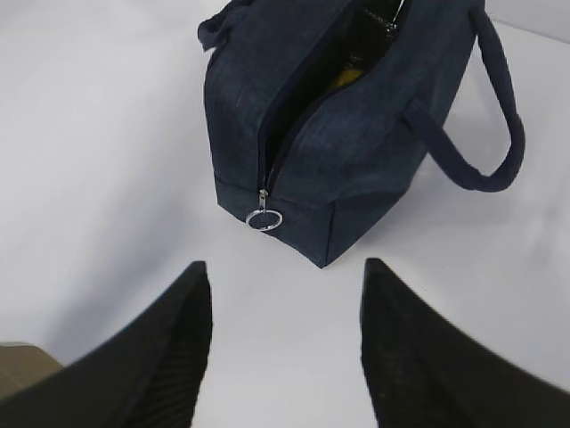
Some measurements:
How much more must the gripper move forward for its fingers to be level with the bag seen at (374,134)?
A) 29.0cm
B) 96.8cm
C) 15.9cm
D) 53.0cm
C

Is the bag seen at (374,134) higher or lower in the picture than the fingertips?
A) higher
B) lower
A

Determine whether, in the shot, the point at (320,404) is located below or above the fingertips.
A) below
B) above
A

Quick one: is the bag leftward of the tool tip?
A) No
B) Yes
A

